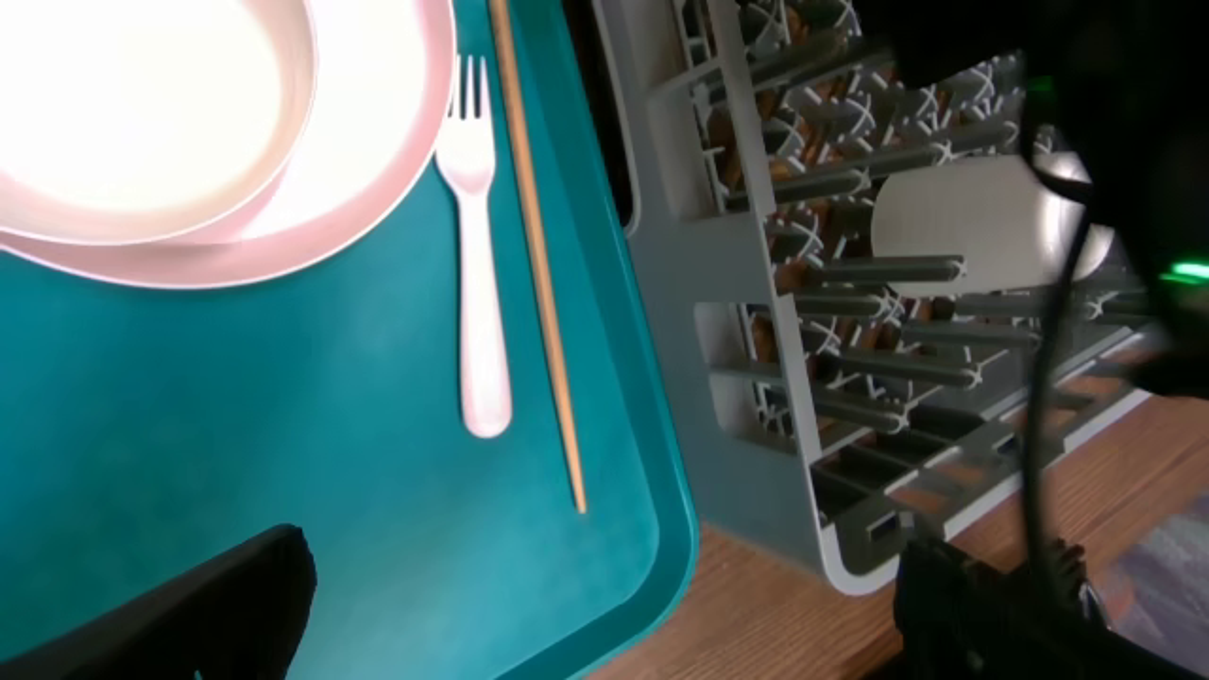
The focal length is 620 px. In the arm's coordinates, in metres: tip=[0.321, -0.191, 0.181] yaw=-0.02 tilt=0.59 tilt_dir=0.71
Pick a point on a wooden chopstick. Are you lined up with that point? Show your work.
Wooden chopstick: pixel (514, 129)
Where the gripper would land: (409, 388)
Offset right in the image ≈ 0.046 m
Offset up in the image ≈ 0.112 m
Image right, in the arm's axes = (cos(yaw), sin(yaw)) = (cos(-0.02), sin(-0.02)) = (1.000, -0.020)
Image up, in the arm's axes = (-sin(yaw), cos(yaw)) = (0.020, 1.000)
Move = offset right × image right + offset up × image up = 0.046 × (1.000, -0.020) + 0.112 × (0.020, 1.000) = (0.048, 0.111) m
Target = tip + move = (0.321, -0.191) + (0.048, 0.111) = (0.369, -0.080) m
Length of the move = √(0.048² + 0.111²) = 0.121 m
Lined up (within 0.02 m)? 0.121 ≥ 0.02, so no
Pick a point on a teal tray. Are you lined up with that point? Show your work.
Teal tray: pixel (220, 414)
Where the gripper would land: (409, 388)
Offset right in the image ≈ -0.070 m
Offset up in the image ≈ -0.006 m
Image right, in the arm's axes = (cos(yaw), sin(yaw)) = (cos(-0.02), sin(-0.02)) = (1.000, -0.020)
Image up, in the arm's axes = (-sin(yaw), cos(yaw)) = (0.020, 1.000)
Move = offset right × image right + offset up × image up = -0.070 × (1.000, -0.020) + (-0.006) × (0.020, 1.000) = (-0.070, -0.005) m
Target = tip + move = (0.321, -0.191) + (-0.070, -0.005) = (0.251, -0.196) m
Length of the move = √((-0.070)² + (-0.005)²) = 0.070 m
Lined up (within 0.02 m)? 0.070 ≥ 0.02, so no
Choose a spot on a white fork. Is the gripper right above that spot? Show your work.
White fork: pixel (467, 138)
Where the gripper would land: (409, 388)
Offset right in the image ≈ 0.024 m
Offset up in the image ≈ 0.104 m
Image right, in the arm's axes = (cos(yaw), sin(yaw)) = (cos(-0.02), sin(-0.02)) = (1.000, -0.020)
Image up, in the arm's axes = (-sin(yaw), cos(yaw)) = (0.020, 1.000)
Move = offset right × image right + offset up × image up = 0.024 × (1.000, -0.020) + 0.104 × (0.020, 1.000) = (0.026, 0.104) m
Target = tip + move = (0.321, -0.191) + (0.026, 0.104) = (0.347, -0.087) m
Length of the move = √(0.026² + 0.104²) = 0.107 m
Lined up (within 0.02 m)? 0.107 ≥ 0.02, so no
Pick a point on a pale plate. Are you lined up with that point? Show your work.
Pale plate: pixel (388, 38)
Where the gripper would land: (409, 388)
Offset right in the image ≈ -0.007 m
Offset up in the image ≈ 0.141 m
Image right, in the arm's axes = (cos(yaw), sin(yaw)) = (cos(-0.02), sin(-0.02)) = (1.000, -0.020)
Image up, in the arm's axes = (-sin(yaw), cos(yaw)) = (0.020, 1.000)
Move = offset right × image right + offset up × image up = -0.007 × (1.000, -0.020) + 0.141 × (0.020, 1.000) = (-0.004, 0.141) m
Target = tip + move = (0.321, -0.191) + (-0.004, 0.141) = (0.317, -0.050) m
Length of the move = √((-0.004)² + 0.141²) = 0.141 m
Lined up (within 0.02 m)? 0.141 ≥ 0.02, so no
